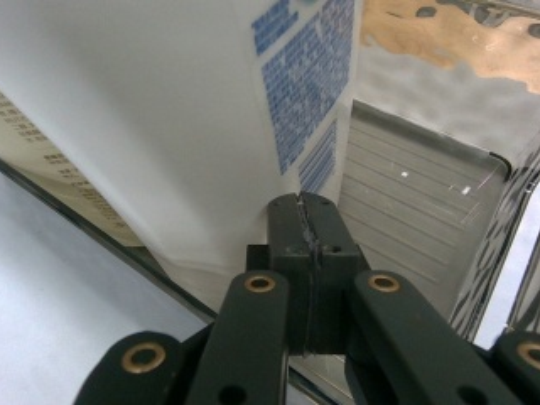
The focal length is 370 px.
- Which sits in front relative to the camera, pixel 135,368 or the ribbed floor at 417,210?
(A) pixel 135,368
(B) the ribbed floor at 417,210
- A
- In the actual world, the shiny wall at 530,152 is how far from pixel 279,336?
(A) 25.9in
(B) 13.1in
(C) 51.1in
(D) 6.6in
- D
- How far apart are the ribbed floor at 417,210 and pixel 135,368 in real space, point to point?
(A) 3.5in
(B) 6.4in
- B
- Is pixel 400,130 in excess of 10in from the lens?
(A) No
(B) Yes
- A
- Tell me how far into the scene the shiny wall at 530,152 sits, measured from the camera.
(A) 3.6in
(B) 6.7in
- B
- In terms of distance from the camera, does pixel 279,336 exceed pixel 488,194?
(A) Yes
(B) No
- B
